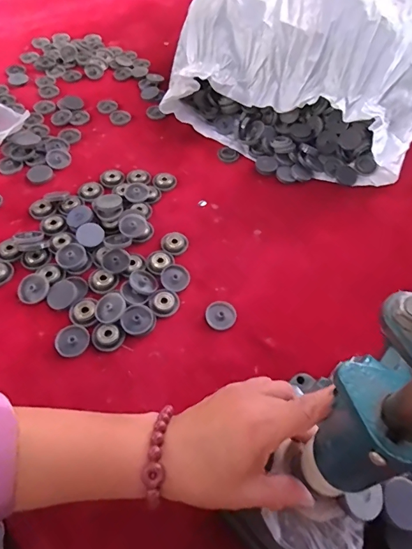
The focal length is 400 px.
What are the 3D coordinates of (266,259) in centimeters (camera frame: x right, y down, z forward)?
(7.8, -2.1, 51.1)

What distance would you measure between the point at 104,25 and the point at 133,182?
20.97 inches

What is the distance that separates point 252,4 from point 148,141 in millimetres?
281

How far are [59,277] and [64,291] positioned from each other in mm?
21

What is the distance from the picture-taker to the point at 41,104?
0.67 metres

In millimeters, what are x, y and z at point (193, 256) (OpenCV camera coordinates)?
(-15, -24, 501)

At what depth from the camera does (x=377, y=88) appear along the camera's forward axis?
1.932 ft

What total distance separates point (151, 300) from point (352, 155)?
395 millimetres

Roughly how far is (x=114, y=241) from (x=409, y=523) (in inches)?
15.43

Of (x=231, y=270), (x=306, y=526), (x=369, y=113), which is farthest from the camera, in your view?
(x=369, y=113)

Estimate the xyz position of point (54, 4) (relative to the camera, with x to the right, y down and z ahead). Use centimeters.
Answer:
(-36.6, -65.0, 90.8)

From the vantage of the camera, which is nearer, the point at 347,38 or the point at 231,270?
the point at 231,270

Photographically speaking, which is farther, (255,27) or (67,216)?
(255,27)

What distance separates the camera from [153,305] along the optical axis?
1.506 ft

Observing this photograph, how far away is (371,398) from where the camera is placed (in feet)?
0.68

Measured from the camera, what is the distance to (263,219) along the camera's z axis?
54.5 centimetres

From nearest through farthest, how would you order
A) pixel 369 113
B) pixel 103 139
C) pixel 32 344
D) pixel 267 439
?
1. pixel 267 439
2. pixel 32 344
3. pixel 369 113
4. pixel 103 139

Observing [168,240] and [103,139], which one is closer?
[168,240]

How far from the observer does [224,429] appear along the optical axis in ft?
0.92

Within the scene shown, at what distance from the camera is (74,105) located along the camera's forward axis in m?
0.67

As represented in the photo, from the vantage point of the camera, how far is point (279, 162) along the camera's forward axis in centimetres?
59.7

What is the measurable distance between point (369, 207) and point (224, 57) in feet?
1.11

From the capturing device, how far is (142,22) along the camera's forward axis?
87.3 centimetres
